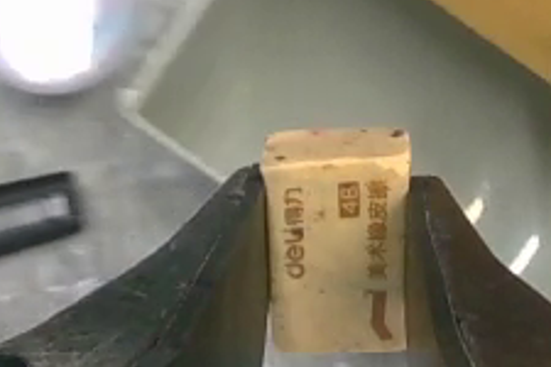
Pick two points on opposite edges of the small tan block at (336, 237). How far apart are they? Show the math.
Actual span ≈ 3.3 cm
Edge pixels: (334, 131), (340, 352)
Apparent span = √((340 − 334)² + (352 − 131)²) = 221 px
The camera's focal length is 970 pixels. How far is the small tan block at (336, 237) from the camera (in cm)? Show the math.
Depth = focal length × actual span / apparent span = 970 × 3.3 / 221 = 14.5 cm
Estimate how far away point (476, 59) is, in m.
0.43
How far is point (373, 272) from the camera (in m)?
0.14
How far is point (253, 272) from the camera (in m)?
0.12
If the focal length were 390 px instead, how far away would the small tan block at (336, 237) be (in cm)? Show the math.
Depth = focal length × actual span / apparent span = 390 × 3.3 / 221 = 5.8 cm
